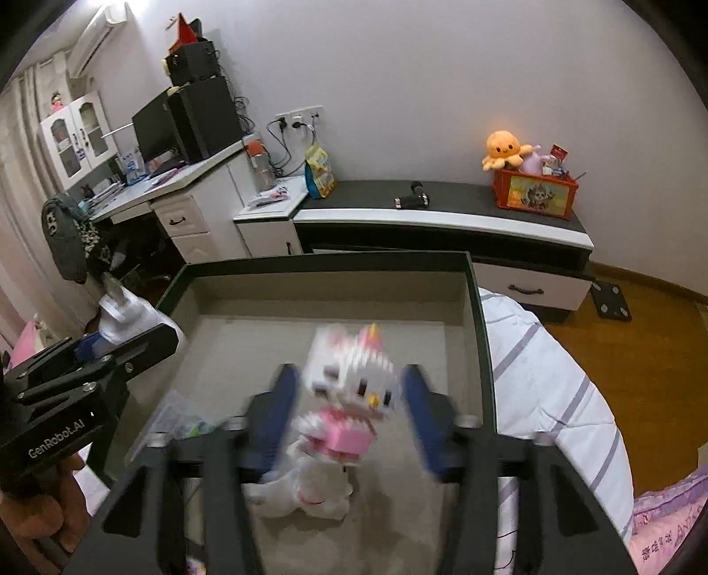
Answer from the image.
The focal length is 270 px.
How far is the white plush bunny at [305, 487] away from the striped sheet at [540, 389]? approximately 6.8 in
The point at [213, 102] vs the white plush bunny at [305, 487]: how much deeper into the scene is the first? approximately 28.9 in
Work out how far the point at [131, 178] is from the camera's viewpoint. approximately 56.8 in
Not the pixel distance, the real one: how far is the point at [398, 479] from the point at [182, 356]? approximately 9.1 in
